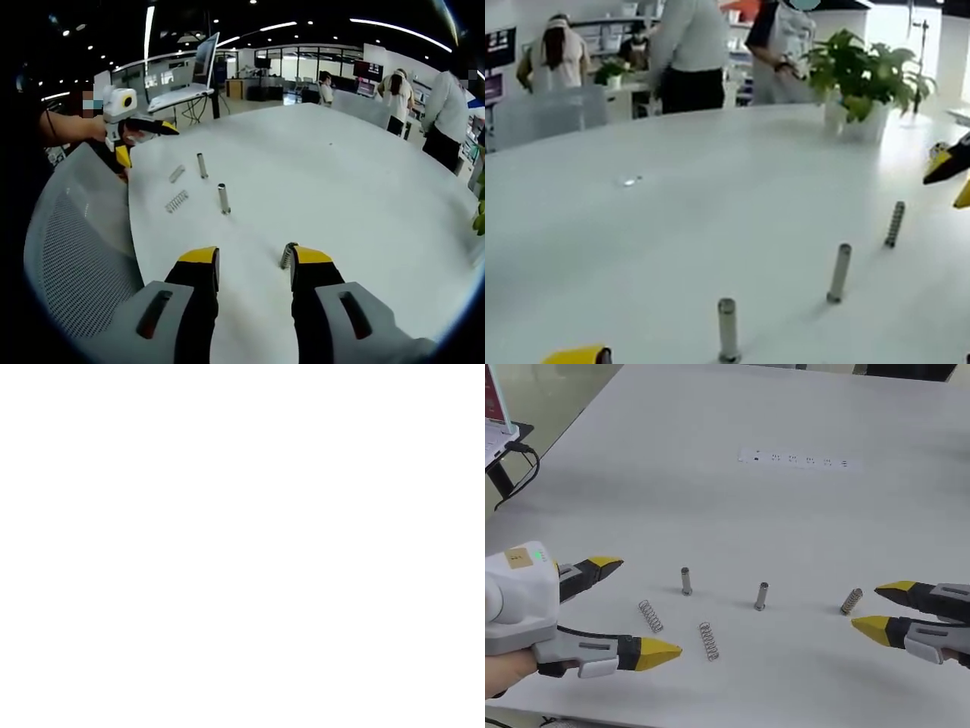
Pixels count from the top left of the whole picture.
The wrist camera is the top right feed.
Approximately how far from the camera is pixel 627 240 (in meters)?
0.37

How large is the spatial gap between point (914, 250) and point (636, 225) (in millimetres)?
356

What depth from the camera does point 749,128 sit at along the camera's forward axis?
3.230 feet

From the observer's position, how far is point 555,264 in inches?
12.50

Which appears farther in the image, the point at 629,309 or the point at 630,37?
the point at 630,37

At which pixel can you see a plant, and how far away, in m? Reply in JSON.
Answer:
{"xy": [862, 81], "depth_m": 0.767}

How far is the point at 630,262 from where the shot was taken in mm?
324

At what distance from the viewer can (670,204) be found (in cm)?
45.6

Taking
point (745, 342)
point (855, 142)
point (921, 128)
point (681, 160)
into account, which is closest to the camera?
point (745, 342)

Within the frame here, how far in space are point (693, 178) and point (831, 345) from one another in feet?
1.30

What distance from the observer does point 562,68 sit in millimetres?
1852

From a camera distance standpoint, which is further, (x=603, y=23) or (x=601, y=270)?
(x=603, y=23)

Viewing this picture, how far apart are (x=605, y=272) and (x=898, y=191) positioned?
48.9cm

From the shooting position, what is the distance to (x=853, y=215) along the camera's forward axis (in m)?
0.42

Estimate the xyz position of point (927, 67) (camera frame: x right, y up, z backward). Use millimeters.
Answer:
(3120, 1981, -4097)

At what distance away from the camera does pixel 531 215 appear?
0.43 meters

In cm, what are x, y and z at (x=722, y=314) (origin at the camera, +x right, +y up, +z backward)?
(-0.6, -8.2, -18.5)

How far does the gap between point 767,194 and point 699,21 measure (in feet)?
3.55
